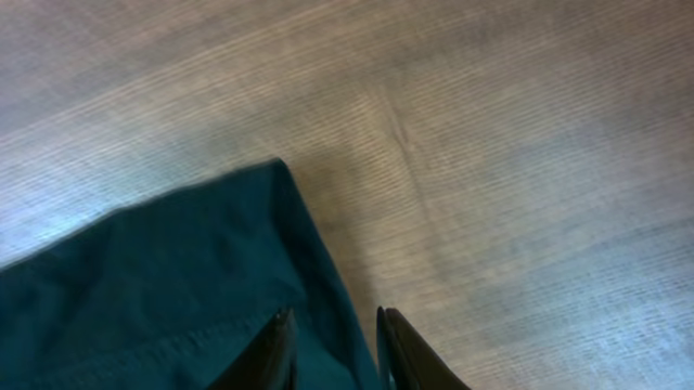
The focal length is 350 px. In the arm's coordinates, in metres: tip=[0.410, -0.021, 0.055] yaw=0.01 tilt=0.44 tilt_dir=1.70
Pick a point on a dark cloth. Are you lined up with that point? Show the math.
Dark cloth: pixel (136, 307)
Going straight down, the gripper lands at: (351, 272)
Offset right in the picture: about -0.104 m
Offset up in the picture: about -0.020 m
Picture right, in the arm's axes = (cos(yaw), sin(yaw)) = (cos(0.01), sin(0.01)) = (1.000, 0.010)
Picture up, in the arm's axes = (-sin(yaw), cos(yaw)) = (-0.010, 1.000)
Move = offset right * picture right + offset up * picture up = -0.104 * (1.000, 0.010) + (-0.020) * (-0.010, 1.000) = (-0.104, -0.021) m
Target = tip + move = (0.410, -0.021) + (-0.104, -0.021) = (0.306, -0.042) m
Distance to move = sqrt((-0.104)^2 + (-0.021)^2) = 0.106 m
Lined up (within 0.02 m)? 0.106 >= 0.02, so no
